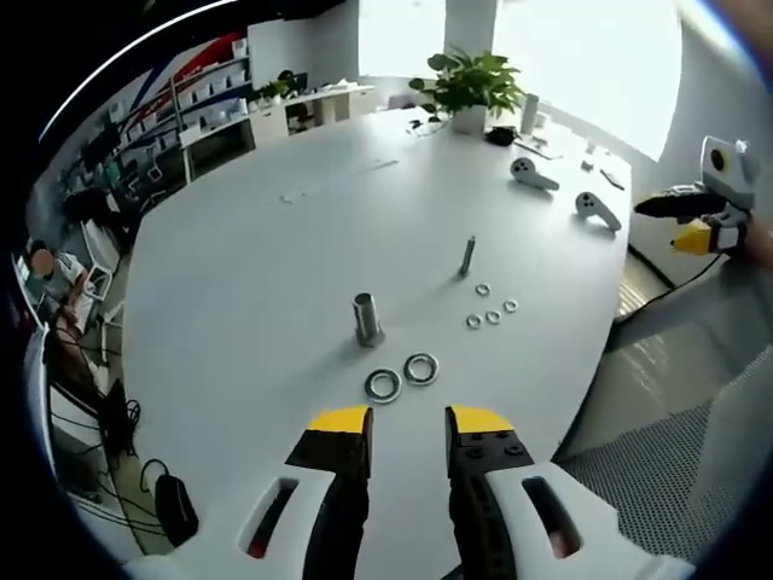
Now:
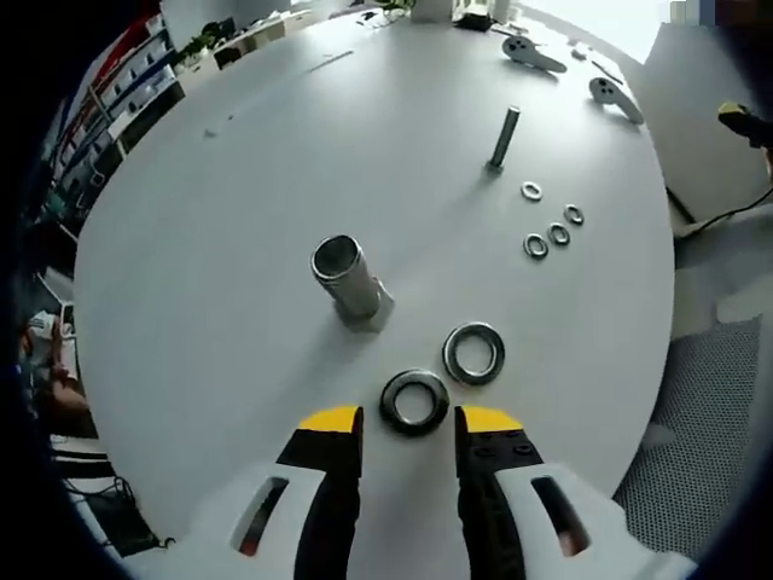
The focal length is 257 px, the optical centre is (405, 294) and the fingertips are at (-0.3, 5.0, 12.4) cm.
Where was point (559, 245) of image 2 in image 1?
[491, 324]
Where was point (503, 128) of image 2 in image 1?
[466, 251]
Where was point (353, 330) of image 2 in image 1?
[361, 345]
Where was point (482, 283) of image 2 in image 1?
[435, 336]
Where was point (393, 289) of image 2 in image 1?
[385, 329]
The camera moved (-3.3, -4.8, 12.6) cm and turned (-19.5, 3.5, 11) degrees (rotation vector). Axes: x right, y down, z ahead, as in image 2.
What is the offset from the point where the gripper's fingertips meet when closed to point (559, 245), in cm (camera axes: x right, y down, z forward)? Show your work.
In image 1: (491, 324)
Lens distortion: too large to triangulate
Depth by eye ~ 15.9 cm
Right of the camera ~ 11.1 cm
Down from the camera ~ -3.5 cm
From the fingertips = (right, down, depth) - fingertips = (11.1, -3.5, 15.9) - (-0.3, 5.0, 12.4) = (11.4, -8.5, 3.5) cm
Is that point where the fingertips would close? no
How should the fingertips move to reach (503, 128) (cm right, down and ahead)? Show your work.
In image 1: (466, 251)
Lens distortion: too large to triangulate
Depth by eye ~ 14.3 cm
Right of the camera ~ 6.8 cm
Down from the camera ~ -11.6 cm
From the fingertips = (right, down, depth) - fingertips = (6.8, -11.6, 14.3) - (-0.3, 5.0, 12.4) = (7.1, -16.6, 1.9) cm
Is that point where the fingertips would close? no
